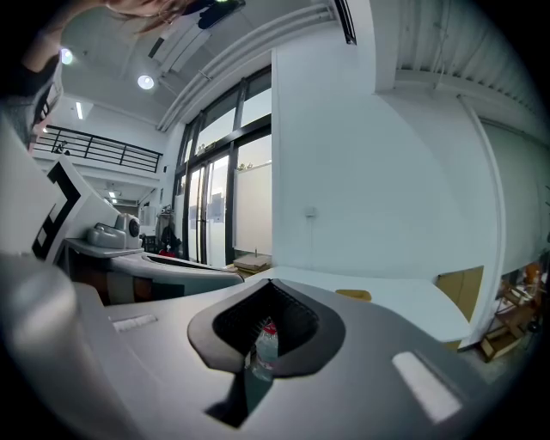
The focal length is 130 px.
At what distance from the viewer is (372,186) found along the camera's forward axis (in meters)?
0.83

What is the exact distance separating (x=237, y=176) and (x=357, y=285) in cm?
204.3

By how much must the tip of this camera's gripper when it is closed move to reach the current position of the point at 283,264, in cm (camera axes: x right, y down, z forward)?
(8.8, 39.6, 105.5)

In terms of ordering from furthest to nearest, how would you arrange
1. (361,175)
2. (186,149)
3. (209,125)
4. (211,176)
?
(186,149) > (209,125) > (211,176) > (361,175)

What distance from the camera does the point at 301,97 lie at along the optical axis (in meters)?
1.14

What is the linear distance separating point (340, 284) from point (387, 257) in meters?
0.42

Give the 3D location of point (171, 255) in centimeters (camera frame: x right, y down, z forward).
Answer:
(-231.8, 89.7, 241.4)

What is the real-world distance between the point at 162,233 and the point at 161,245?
0.947 ft

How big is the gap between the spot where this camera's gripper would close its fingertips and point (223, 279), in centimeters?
3.7

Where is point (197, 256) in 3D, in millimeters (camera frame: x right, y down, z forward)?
(-1581, 833, 2375)

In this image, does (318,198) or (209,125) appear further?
(209,125)

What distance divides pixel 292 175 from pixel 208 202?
1.87 meters

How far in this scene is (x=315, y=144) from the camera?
106.0cm

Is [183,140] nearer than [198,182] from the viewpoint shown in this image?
No

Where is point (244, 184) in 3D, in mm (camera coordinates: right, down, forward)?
(-455, -481, 1920)

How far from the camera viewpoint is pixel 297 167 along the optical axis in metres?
1.14

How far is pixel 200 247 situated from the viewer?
2358 millimetres

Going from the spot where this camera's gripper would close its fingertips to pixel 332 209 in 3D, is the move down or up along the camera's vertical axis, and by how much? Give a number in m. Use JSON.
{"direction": "up", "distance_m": 0.106}

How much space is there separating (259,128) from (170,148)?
344.0 cm

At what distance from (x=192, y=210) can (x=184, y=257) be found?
1.18 m

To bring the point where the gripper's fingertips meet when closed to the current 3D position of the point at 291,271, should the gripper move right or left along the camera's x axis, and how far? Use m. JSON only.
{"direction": "right", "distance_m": 0.149}

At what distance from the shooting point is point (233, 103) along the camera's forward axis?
7.577 ft

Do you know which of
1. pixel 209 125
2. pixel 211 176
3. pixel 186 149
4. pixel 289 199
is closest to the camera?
pixel 289 199

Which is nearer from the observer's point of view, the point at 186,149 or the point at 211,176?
the point at 211,176

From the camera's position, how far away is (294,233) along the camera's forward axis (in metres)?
1.13

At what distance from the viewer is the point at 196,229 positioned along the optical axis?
2.41m

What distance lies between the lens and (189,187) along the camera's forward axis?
281.0 centimetres
